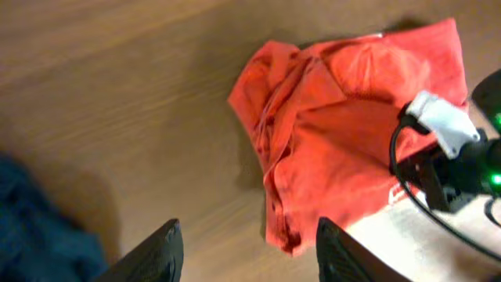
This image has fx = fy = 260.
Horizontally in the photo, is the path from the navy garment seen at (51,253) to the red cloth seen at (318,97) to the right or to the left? right
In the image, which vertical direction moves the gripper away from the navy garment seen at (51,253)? up
